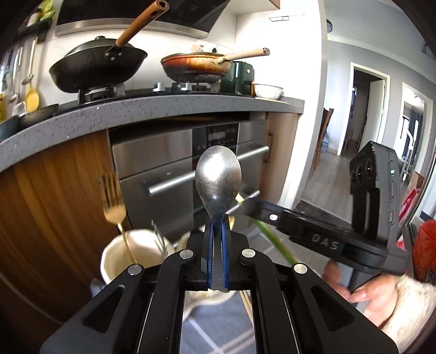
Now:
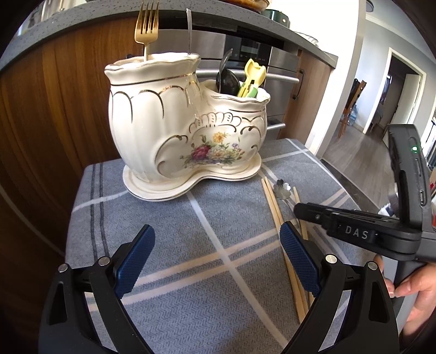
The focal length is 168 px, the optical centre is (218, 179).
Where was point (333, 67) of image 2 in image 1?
[300, 113]
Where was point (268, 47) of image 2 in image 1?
[235, 125]
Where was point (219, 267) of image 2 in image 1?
out of view
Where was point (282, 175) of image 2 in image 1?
hidden
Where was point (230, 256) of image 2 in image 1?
[223, 351]
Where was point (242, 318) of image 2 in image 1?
out of view
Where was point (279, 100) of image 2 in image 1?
[252, 171]
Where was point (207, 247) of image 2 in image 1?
[207, 348]
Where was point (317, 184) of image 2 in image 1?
hidden
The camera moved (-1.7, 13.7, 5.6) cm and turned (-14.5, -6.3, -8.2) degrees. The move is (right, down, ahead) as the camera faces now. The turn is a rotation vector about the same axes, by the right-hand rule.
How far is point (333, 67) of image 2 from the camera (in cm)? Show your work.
In image 1: (300, 113)
Lens distortion: too large to triangulate
Depth ≈ 65.4 cm
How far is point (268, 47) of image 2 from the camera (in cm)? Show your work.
In image 1: (235, 125)
Lens distortion: too large to triangulate
Depth ≈ 39.3 cm
